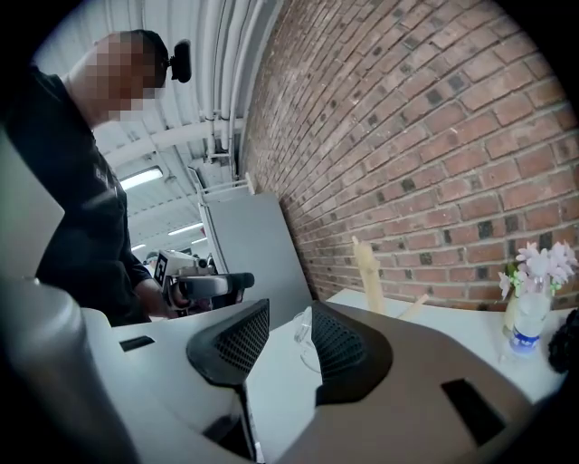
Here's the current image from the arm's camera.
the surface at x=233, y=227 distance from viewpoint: 860 mm
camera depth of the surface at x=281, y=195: 1094 mm
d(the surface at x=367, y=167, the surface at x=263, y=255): 768 mm
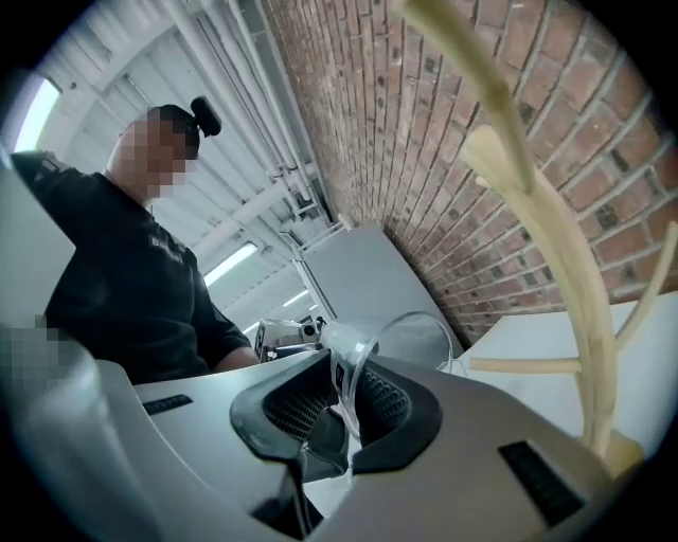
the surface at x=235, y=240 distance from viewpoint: 2256 mm
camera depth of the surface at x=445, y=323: 738 mm
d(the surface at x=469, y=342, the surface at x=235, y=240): 2963 mm
